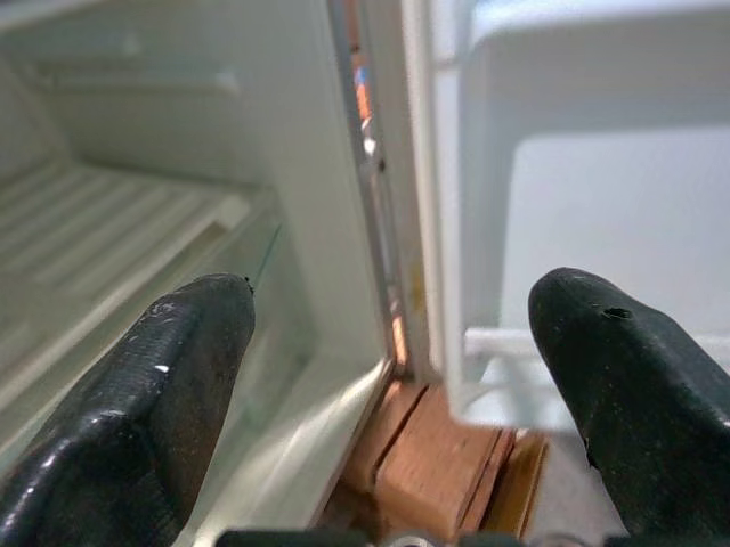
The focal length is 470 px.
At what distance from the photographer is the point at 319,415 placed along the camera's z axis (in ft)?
1.609

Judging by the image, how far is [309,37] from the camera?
1.026 feet

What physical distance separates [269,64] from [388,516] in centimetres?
50.7

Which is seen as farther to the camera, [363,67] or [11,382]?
[363,67]

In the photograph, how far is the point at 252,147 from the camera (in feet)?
1.287

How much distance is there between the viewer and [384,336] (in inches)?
20.11

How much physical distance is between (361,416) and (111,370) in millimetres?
453

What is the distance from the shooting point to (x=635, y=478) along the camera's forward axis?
7.0 cm

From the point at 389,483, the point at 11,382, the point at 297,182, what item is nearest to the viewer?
the point at 11,382

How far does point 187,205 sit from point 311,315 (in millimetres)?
202

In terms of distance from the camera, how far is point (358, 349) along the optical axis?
53.0cm

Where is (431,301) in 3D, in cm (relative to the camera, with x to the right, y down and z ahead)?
(5.0, 2.4, 37.9)

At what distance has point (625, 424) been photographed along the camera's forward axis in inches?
2.81

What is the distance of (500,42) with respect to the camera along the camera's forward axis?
0.219 metres

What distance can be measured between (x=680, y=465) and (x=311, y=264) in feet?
1.384

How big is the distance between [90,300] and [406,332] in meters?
0.289

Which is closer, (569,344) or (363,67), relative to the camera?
(569,344)

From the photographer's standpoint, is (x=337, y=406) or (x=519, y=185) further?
(x=337, y=406)

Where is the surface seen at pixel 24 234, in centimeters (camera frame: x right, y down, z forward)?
(-27.2, -2.9, 35.9)

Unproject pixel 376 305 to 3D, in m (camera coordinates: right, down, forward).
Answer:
(0.006, 0.036, 0.480)

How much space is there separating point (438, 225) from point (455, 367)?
13.1 centimetres

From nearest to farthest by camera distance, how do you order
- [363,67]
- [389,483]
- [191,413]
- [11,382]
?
[191,413] → [11,382] → [363,67] → [389,483]

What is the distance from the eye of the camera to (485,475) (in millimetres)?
534
